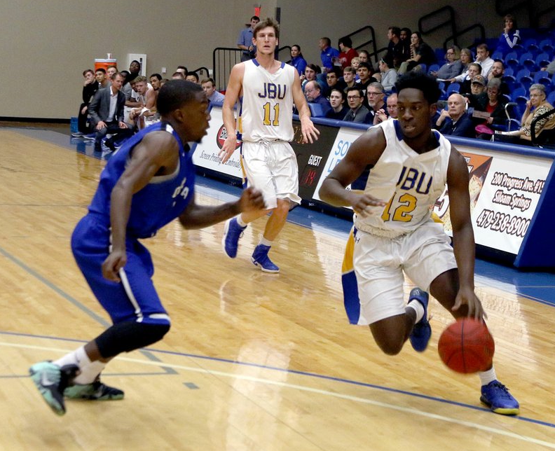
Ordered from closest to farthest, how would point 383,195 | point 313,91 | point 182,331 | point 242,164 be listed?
point 383,195 < point 182,331 < point 242,164 < point 313,91

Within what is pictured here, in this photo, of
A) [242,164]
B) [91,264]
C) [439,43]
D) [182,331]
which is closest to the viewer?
[91,264]

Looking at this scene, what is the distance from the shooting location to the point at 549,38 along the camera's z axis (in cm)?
1702

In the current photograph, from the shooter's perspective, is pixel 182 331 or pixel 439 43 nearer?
pixel 182 331

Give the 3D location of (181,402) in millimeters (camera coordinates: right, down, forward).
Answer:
(-493, 911, 4304)

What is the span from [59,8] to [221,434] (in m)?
21.3

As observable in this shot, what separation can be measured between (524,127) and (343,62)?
343 inches

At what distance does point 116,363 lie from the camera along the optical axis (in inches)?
190

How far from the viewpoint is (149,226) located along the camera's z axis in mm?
3980

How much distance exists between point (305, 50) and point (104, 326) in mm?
17587

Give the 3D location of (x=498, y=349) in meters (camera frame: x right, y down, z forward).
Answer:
(1.54, 0.87, 5.82)

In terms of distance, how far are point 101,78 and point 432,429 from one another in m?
15.9

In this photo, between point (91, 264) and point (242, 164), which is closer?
point (91, 264)

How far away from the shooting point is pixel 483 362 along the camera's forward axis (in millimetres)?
4195

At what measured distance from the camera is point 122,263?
3523 mm

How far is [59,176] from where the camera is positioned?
13.2 meters

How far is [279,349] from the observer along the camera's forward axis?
17.8 ft

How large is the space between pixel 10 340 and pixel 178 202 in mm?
1751

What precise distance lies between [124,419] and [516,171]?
19.5ft

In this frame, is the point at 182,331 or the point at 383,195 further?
the point at 182,331

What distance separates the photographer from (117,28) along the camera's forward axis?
23909 mm

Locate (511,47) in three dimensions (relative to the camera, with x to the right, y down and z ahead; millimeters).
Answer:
(4682, -3573, 16752)

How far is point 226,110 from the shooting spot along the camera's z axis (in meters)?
7.95
